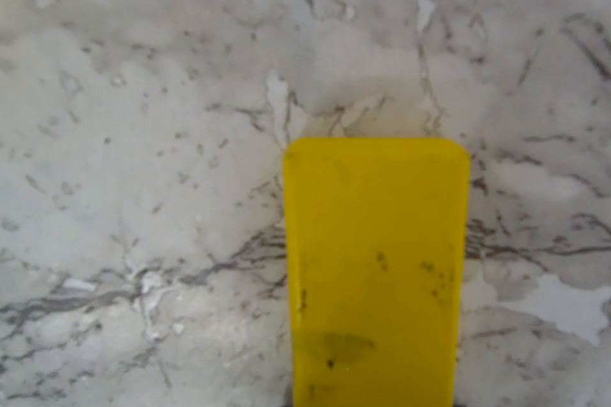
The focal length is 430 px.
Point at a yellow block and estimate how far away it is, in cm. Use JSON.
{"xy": [377, 196], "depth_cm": 6.9}
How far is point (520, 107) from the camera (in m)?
0.08
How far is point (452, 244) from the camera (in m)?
0.07
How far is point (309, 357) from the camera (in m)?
0.07
